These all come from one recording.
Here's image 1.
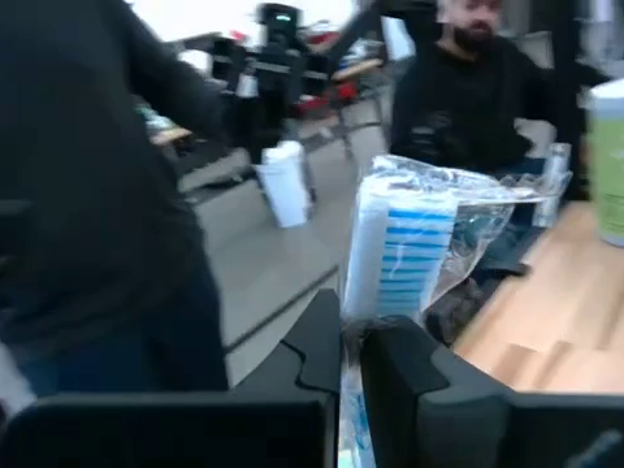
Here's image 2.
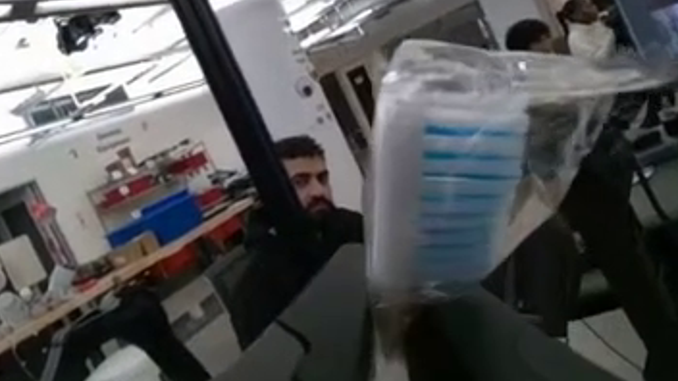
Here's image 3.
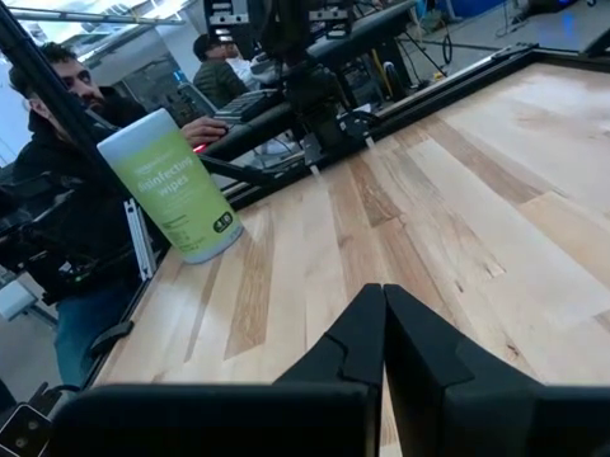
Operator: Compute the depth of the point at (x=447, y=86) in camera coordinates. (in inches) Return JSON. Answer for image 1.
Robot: {"estimate_in": 34.7}
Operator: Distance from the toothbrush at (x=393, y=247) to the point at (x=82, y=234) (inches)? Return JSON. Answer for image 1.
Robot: {"estimate_in": 25.4}
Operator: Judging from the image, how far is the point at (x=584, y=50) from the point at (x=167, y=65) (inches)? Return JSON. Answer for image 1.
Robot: {"estimate_in": 26.8}
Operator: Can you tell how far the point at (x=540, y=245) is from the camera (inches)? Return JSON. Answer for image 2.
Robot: {"estimate_in": 16.7}
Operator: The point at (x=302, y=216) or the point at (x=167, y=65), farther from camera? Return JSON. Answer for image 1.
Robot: {"estimate": "point at (x=302, y=216)"}
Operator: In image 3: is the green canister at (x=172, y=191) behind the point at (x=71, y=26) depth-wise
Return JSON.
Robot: {"estimate": false}
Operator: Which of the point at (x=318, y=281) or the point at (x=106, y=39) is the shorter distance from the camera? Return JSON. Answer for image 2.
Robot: {"estimate": "point at (x=318, y=281)"}
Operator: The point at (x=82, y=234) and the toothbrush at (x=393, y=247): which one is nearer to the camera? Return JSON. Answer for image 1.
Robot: {"estimate": "toothbrush at (x=393, y=247)"}
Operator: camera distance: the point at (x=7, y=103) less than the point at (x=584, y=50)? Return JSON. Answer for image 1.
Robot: {"estimate": true}
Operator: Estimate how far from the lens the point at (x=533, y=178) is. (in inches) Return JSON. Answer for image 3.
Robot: {"estimate_in": 15.5}
